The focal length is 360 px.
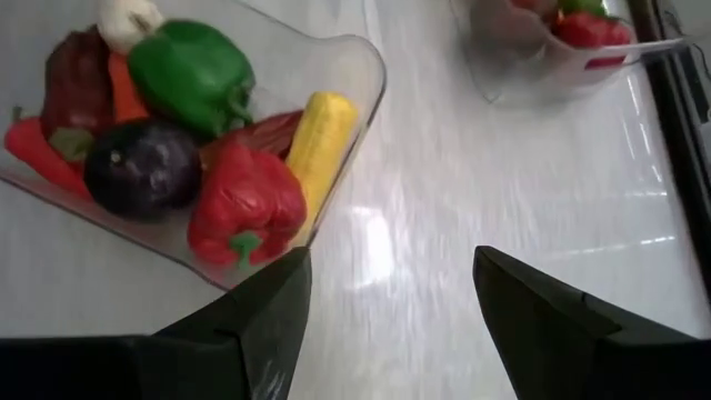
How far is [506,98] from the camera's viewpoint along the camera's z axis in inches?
14.35

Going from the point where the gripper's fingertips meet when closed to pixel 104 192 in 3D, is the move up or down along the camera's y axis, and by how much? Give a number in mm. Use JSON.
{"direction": "up", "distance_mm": 24}

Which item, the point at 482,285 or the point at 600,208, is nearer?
the point at 482,285

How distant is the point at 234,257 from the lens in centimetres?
21.6

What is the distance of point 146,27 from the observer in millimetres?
241

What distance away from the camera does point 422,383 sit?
0.946 feet

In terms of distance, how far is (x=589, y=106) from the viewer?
1.244 ft

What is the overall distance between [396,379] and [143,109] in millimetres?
270

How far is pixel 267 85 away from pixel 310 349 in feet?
0.760

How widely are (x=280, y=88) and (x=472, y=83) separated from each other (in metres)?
0.190

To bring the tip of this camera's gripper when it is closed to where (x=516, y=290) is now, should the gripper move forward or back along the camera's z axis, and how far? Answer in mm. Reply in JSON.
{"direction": "back", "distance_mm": 27}

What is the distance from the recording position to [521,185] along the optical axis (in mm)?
345

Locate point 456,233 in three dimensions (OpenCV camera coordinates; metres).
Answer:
(0.088, 0.027, 0.323)

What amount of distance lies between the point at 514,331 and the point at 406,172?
25.2 cm

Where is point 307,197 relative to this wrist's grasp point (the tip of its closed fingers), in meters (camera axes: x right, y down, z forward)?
(-0.044, -0.022, 0.129)

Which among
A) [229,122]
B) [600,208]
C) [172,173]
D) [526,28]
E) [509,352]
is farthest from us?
[600,208]

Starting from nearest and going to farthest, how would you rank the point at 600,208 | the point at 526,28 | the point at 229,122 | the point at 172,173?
the point at 172,173
the point at 229,122
the point at 526,28
the point at 600,208

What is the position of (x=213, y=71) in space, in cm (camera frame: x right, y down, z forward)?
(-9.4, -8.6, 23.6)

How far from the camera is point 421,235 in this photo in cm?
31.8

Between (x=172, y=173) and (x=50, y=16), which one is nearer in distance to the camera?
(x=172, y=173)

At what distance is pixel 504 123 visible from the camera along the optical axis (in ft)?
1.174

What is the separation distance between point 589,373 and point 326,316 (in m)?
0.246

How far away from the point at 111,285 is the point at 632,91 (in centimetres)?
53.6

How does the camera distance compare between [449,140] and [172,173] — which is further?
[449,140]

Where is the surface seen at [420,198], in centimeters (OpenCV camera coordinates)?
(5.6, -0.4, 32.6)

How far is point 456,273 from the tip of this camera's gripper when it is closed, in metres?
0.222

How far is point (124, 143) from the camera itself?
0.204 m
